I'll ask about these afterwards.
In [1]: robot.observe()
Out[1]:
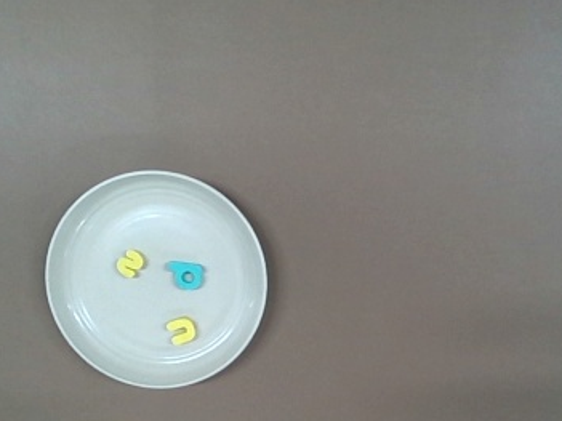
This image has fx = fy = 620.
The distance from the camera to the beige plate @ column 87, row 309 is 22.6 in.
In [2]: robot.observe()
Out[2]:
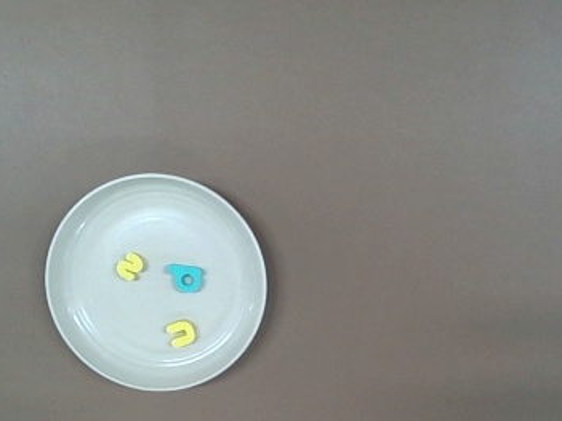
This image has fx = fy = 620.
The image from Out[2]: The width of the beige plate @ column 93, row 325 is 7.9 in.
